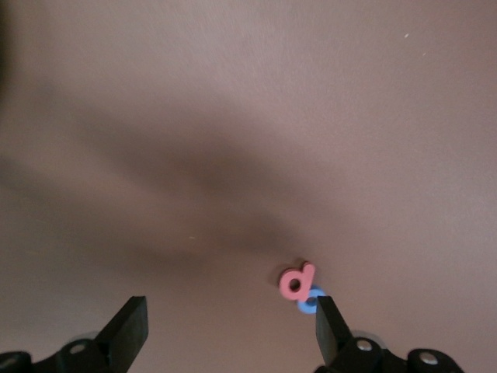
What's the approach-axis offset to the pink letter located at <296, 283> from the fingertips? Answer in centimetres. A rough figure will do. 9 centimetres.
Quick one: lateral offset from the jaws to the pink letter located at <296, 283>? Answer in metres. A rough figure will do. Right by 0.05 metres.
